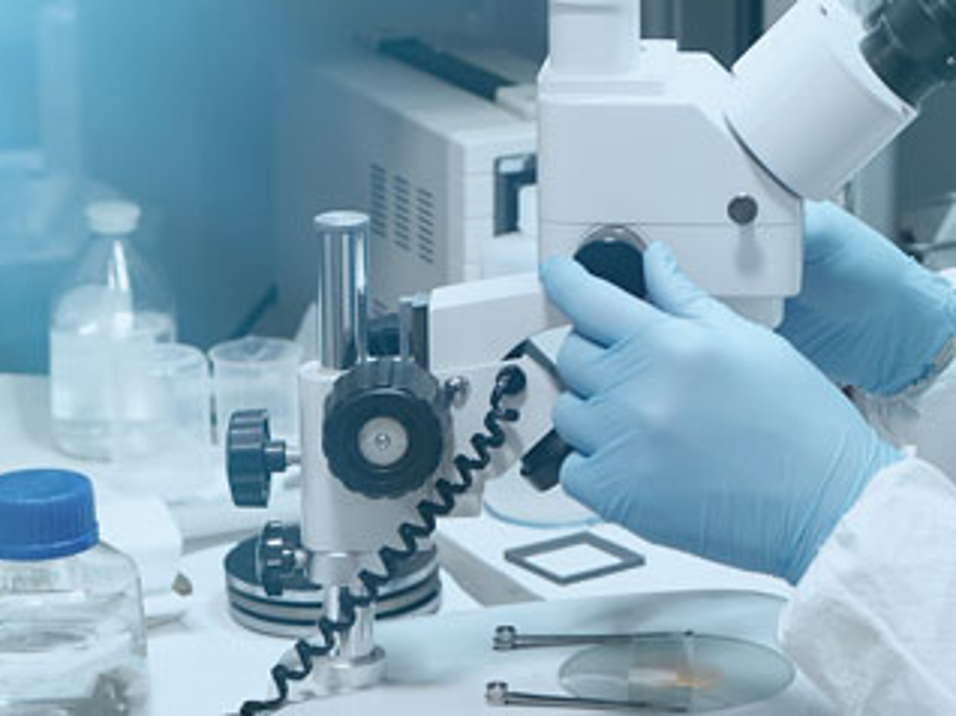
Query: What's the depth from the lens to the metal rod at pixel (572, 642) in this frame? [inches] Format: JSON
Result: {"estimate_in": 78.6}
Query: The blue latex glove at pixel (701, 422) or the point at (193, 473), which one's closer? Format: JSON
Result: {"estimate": "blue latex glove at pixel (701, 422)"}
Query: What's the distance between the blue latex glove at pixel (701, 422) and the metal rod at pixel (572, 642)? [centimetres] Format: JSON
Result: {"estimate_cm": 17.1}
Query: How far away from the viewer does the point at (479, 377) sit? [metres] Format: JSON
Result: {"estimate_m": 1.886}
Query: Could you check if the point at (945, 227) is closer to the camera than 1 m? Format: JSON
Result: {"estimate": false}
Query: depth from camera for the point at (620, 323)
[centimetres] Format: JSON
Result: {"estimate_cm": 187.3}
